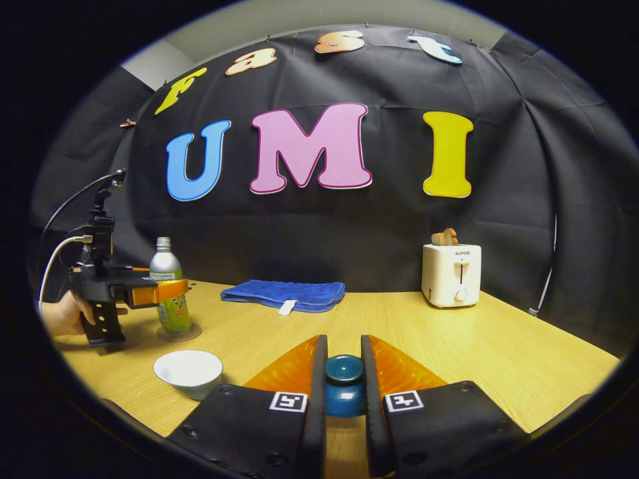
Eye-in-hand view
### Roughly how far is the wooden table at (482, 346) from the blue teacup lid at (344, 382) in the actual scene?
Roughly 11.5 inches in a straight line.

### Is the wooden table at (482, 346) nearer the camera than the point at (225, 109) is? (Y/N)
Y

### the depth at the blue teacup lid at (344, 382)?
It's about 3.3 inches away.

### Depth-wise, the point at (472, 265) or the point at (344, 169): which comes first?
Going with the point at (472, 265).

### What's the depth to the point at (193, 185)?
Depth: 27.0 inches.

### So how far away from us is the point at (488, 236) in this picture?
The camera is 19.4 inches from the point at (488, 236).

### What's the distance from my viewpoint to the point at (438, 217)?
22.2 inches.

